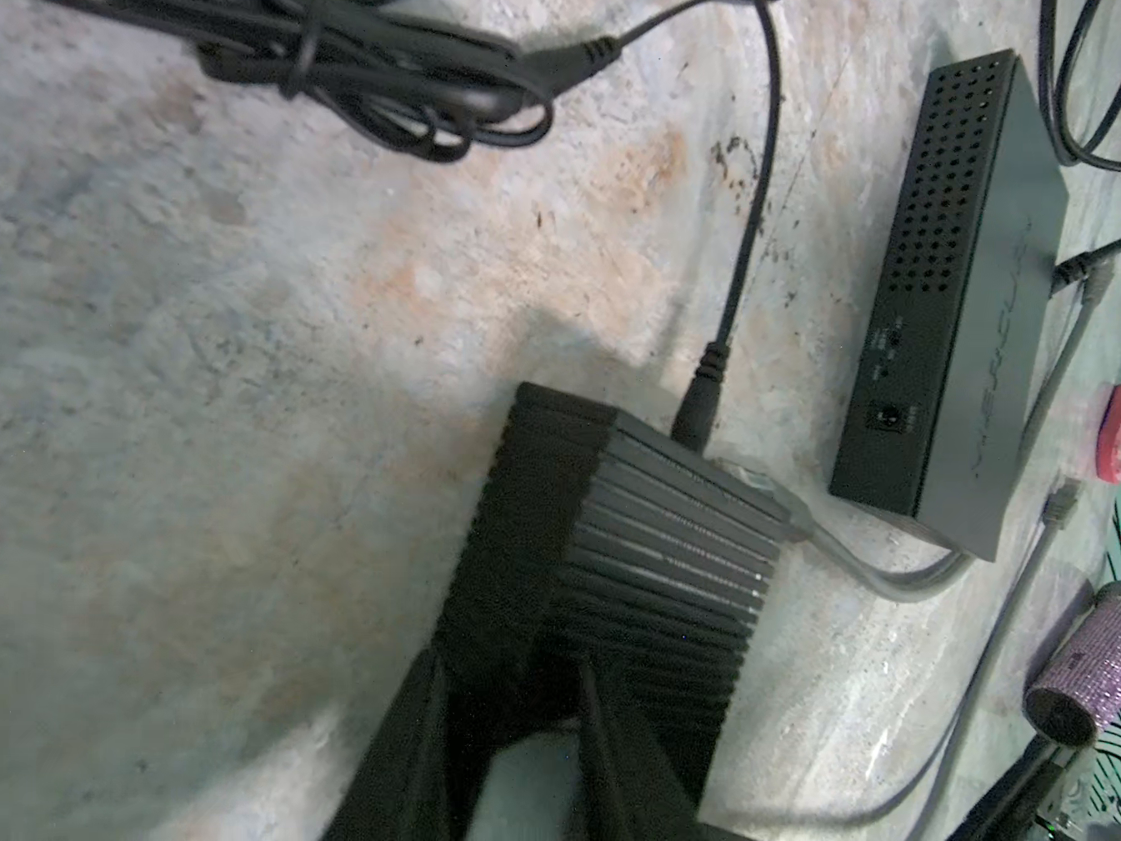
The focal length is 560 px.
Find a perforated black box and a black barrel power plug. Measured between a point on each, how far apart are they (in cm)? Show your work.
Perforated black box: pixel (971, 256), depth ~ 18.8 cm
Black barrel power plug: pixel (698, 404), depth ~ 12.1 cm
Offset across the image ~ 12.2 cm
Depth offset = 18.8 - 12.1 = 6.7 cm
Distance = sqrt(offset across the image**2 + depth offset**2) = sqrt(12.2**2 + 6.7**2) = 13.9 cm
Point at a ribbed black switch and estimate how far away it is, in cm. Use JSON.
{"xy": [660, 560], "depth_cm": 10.6}
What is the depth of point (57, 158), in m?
0.071
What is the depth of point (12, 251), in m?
0.069
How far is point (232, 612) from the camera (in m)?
0.087
